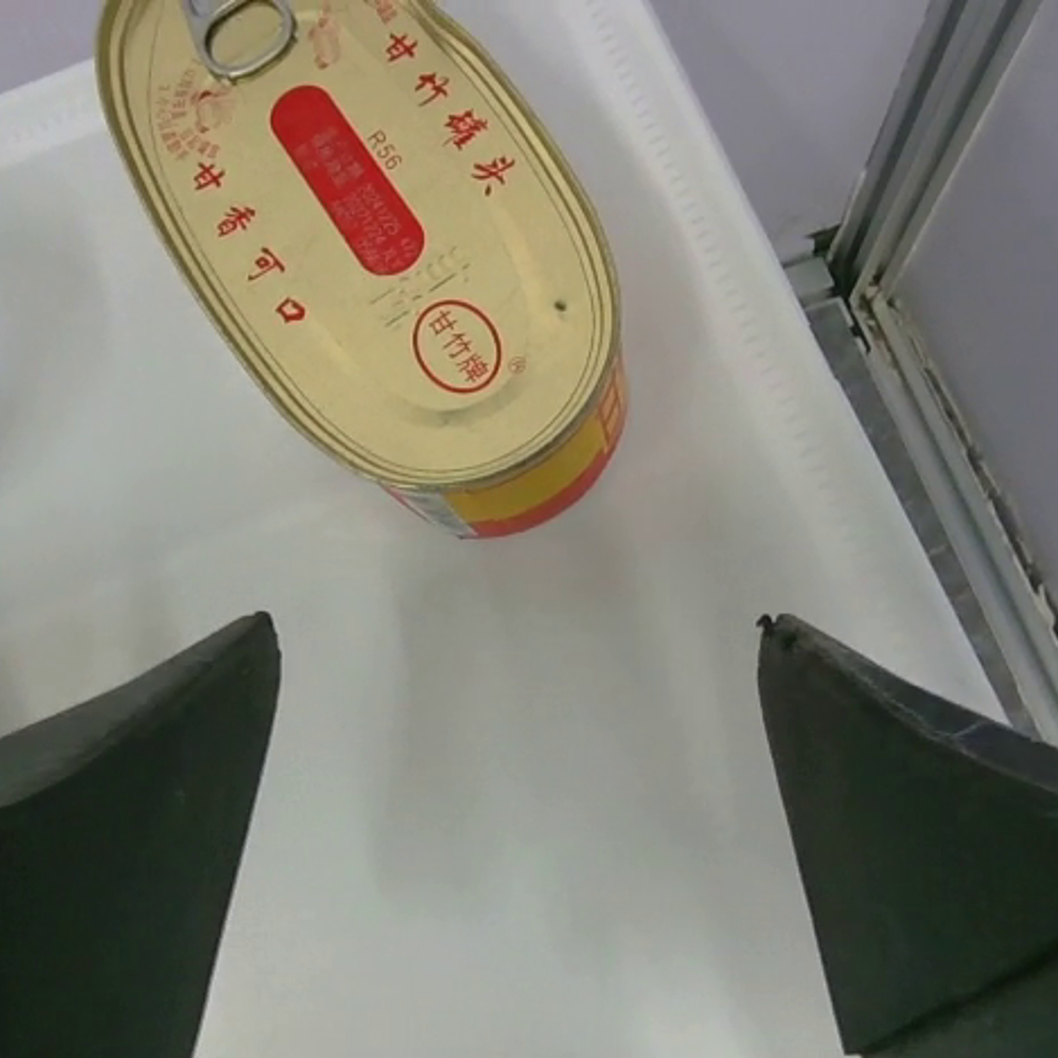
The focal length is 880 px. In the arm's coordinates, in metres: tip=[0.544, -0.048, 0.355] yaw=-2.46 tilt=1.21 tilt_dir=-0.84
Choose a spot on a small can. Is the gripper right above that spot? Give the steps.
Small can: at (377, 224)
Spot straight below the gripper: (535, 676)
Offset right in the picture: about -0.026 m
Offset up in the picture: about 0.082 m
Picture right, in the arm's axes = (cos(yaw), sin(yaw)) = (cos(-2.46), sin(-2.46)) = (-0.777, -0.630)
Picture up, in the arm's axes = (-sin(yaw), cos(yaw)) = (0.630, -0.777)
Move = offset right * picture right + offset up * picture up = -0.026 * (-0.777, -0.630) + 0.082 * (0.630, -0.777) = (0.072, -0.047) m
Goal = tip + move = (0.544, -0.048) + (0.072, -0.047) = (0.616, -0.095) m
Length of the move = sqrt(0.072^2 + (-0.047)^2) = 0.086 m
Lined up (within 0.02 m)? 0.086 >= 0.02, so no
